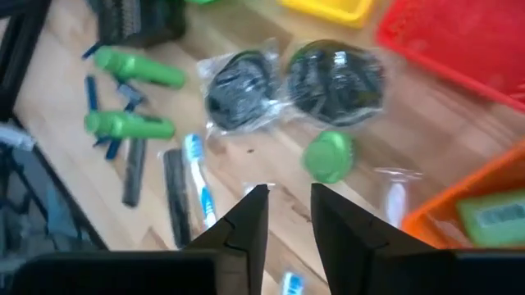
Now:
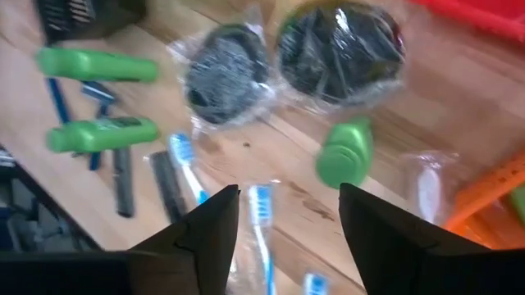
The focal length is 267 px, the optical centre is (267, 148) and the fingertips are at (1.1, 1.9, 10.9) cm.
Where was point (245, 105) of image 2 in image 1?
[254, 117]
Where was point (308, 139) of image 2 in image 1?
[302, 151]
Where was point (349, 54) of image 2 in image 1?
[342, 84]
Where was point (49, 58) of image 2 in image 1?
[105, 56]
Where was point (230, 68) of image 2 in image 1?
[246, 85]
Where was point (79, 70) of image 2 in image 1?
[125, 68]
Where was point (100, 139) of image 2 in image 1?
[127, 128]
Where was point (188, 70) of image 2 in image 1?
[211, 82]
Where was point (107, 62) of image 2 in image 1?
[147, 67]
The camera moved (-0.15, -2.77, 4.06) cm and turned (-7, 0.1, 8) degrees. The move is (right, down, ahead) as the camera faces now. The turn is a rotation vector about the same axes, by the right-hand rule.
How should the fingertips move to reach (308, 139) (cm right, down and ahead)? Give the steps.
In image 1: (302, 151)
Lens distortion: small
Corrected for the turn = (302, 151) rotated by (7, -0.1, -8) degrees = (300, 113)
Shift in y = 113 - 139 = -26 px
Pixels from centre = 113 - 148 = -35 px
Depth = (focal length * move down - pixels from centre * move ahead) / shift = (267 * (-2.77) - (-35) * 4.06) / (-26) = (-739.59 - (-142.1)) / (-26) = -597.49 / (-26) = 23.0 cm
Right of the camera = (x - centre x) * depth / focal length = (308 - 267) * 23.0 / 267 = 3.5 cm
Down from the camera = (y - centre y) * depth / focal length = (139 - 148) * 23.0 / 267 = -0.8 cm
Offset = (right, down, depth) - fingertips = (3.5, -0.8, 23.0) - (1.1, 1.9, 10.9) = (2.4, -2.7, 12.1) cm
Between the fingers? no
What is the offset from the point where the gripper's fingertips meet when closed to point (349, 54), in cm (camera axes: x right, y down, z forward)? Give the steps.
In image 1: (342, 84)
Lens distortion: small
Corrected for the turn = (342, 84) rotated by (7, -0.1, -8) degrees = (332, 38)
Shift in x = 332 - 349 = -17 px
Pixels from centre = 332 - 267 = 65 px
Depth = (focal length * move right - pixels from centre * move ahead) / shift = (267 * (-0.15) - 65 * 4.06) / (-17) = (-40.05 - 263.9) / (-17) = -303.95 / (-17) = 17.9 cm
Right of the camera = (x - centre x) * depth / focal length = (349 - 267) * 17.9 / 267 = 5.5 cm
Down from the camera = (y - centre y) * depth / focal length = (54 - 148) * 17.9 / 267 = -6.3 cm
Offset = (right, down, depth) - fingertips = (5.5, -6.3, 17.9) - (1.1, 1.9, 10.9) = (4.4, -8.2, 7.0) cm
Between the fingers? no
